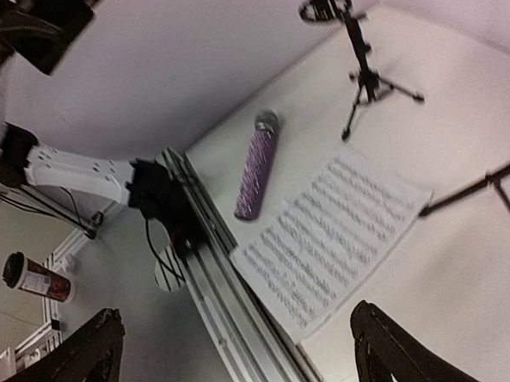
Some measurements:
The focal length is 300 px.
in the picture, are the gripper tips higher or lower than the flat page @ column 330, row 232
The gripper tips are lower in the picture.
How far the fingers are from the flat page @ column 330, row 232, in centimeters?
My estimate: 38.3 cm.
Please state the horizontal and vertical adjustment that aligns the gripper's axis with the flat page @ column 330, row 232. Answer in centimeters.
Go 15.0 cm to the right and 18.9 cm down.
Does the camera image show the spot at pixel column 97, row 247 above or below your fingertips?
The spot at pixel column 97, row 247 appears above the fingertips in the camera image.
